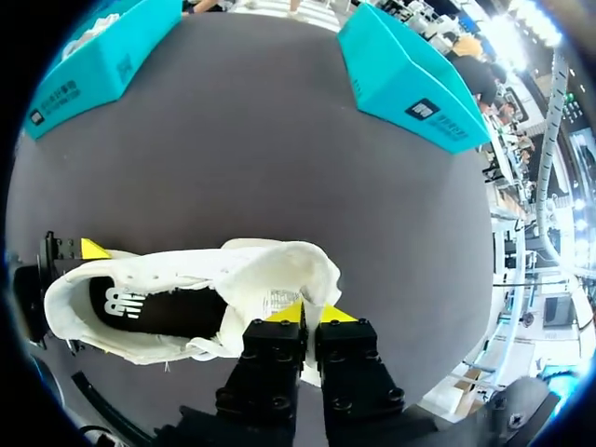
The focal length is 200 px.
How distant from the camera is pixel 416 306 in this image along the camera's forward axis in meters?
0.296

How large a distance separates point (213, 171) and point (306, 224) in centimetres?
12.6

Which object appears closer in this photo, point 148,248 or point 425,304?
point 148,248

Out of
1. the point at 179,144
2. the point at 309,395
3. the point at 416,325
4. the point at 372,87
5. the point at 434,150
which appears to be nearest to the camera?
the point at 179,144

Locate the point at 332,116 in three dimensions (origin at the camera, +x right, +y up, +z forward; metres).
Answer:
(0.034, 0.174, 0.268)

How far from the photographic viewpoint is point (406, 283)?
0.288 m

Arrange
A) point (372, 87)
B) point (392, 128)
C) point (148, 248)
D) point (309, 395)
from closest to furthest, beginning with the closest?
point (148, 248)
point (309, 395)
point (372, 87)
point (392, 128)

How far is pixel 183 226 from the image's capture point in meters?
0.178

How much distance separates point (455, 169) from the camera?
1.366 feet

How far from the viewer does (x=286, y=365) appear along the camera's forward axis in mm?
63

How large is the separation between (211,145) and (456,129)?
0.468 m

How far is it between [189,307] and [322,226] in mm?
177

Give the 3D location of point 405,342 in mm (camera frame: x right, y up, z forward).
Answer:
(169, -203, 280)

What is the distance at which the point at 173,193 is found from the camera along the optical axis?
0.578 ft

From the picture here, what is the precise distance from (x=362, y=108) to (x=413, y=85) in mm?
102

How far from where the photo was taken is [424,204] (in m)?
0.328

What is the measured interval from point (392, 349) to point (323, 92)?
44.7 centimetres

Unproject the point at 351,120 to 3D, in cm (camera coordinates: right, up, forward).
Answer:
(6.6, 17.8, 28.2)

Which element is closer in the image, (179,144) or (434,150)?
(179,144)

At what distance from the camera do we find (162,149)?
0.562 ft

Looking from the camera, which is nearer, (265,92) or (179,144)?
(179,144)

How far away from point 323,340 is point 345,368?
0.65 inches

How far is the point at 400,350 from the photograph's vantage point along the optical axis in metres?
0.274
